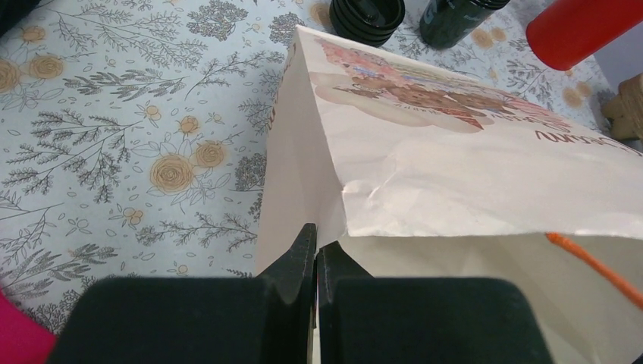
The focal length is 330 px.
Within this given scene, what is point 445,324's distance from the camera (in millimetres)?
31

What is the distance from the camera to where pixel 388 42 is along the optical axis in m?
0.46

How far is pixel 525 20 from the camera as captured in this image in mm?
564

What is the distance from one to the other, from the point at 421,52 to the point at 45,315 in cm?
51.3

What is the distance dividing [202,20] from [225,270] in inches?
11.41

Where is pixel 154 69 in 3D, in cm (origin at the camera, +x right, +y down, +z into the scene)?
(-18.1, -12.4, 34.6)

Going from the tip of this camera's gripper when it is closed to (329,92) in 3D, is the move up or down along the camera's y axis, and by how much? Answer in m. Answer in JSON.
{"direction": "up", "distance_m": 0.069}

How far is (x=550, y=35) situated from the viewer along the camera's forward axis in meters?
0.52

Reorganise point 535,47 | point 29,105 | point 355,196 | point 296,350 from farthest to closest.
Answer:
point 535,47 → point 29,105 → point 355,196 → point 296,350

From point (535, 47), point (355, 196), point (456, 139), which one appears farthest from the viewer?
point (535, 47)

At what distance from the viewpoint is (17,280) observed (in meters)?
0.26

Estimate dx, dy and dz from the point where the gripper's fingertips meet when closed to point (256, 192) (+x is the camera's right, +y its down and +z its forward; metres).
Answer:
(-0.066, -0.012, 0.188)

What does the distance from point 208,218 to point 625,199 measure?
0.989 ft

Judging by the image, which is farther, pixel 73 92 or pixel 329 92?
pixel 73 92

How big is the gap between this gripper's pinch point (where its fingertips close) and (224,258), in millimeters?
191

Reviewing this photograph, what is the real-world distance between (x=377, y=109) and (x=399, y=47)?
0.34 m

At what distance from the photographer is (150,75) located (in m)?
0.34

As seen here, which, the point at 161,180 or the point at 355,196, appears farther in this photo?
the point at 161,180

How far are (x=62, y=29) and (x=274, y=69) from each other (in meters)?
0.22

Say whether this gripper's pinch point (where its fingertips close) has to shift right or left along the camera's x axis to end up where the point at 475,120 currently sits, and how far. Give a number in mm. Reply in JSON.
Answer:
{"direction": "right", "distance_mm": 87}

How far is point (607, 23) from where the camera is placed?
0.46m

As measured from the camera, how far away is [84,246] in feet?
0.92

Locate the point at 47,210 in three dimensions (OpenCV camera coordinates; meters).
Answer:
(-0.240, 0.022, 0.280)

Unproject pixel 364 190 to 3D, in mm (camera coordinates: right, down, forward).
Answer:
(14, 2, 109)

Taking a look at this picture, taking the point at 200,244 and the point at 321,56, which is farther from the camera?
the point at 200,244

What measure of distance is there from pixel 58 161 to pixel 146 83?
4.41 inches

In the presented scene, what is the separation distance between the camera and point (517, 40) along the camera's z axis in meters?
0.54
